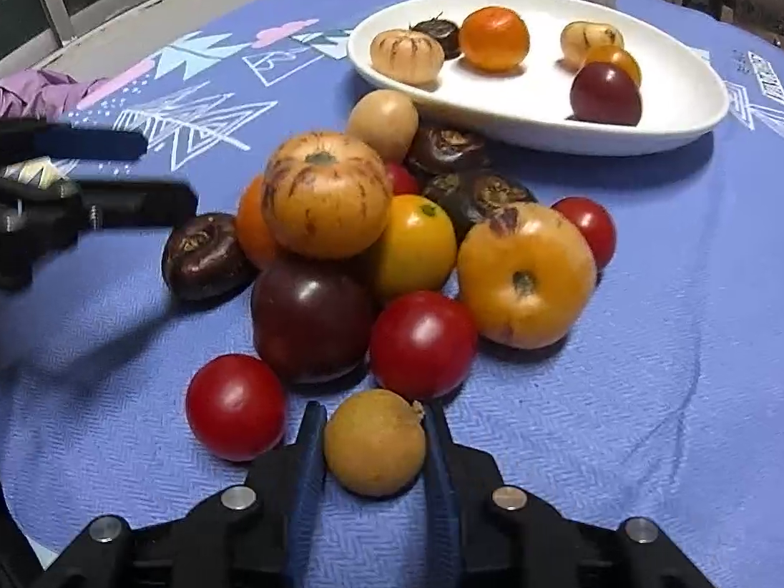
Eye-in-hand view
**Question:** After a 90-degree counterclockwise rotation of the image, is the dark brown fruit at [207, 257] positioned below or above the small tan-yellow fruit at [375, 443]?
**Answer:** below

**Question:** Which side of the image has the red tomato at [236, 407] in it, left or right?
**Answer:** left

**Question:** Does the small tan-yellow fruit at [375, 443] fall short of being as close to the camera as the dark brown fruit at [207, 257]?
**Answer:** no

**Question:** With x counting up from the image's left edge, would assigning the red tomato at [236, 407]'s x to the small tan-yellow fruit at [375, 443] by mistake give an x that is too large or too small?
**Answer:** too small

